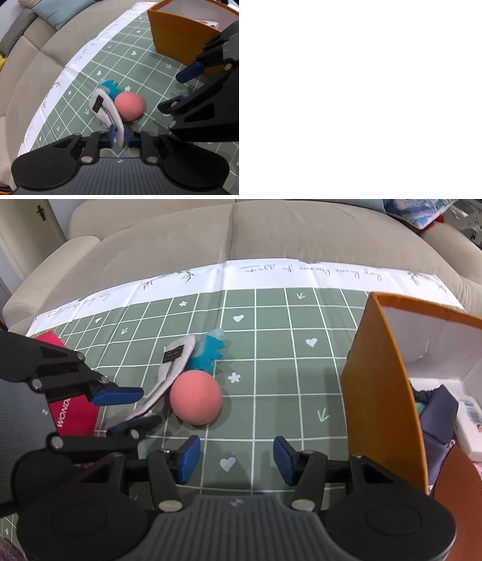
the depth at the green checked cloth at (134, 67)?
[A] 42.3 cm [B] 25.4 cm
B
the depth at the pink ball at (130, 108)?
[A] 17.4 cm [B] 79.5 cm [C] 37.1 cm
A
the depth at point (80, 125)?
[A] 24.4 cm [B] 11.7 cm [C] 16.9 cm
A
